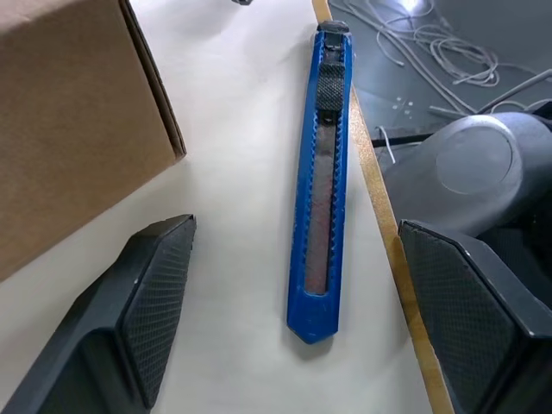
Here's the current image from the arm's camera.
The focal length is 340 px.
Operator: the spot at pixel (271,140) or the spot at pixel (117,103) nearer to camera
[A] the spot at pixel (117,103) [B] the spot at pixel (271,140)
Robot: A
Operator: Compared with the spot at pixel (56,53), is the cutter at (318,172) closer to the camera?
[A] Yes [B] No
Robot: B
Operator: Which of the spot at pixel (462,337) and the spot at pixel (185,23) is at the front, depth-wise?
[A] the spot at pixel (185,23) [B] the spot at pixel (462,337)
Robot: B
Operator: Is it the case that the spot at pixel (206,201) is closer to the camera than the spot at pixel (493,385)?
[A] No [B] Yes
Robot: A
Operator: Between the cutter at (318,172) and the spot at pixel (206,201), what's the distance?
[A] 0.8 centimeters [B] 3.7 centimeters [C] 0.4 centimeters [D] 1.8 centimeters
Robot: B
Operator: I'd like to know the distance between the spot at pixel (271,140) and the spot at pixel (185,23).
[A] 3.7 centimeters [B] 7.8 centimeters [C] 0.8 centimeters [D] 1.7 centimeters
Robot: B
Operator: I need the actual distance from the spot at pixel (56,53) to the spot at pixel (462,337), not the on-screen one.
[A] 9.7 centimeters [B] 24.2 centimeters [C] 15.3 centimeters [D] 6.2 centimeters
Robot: A
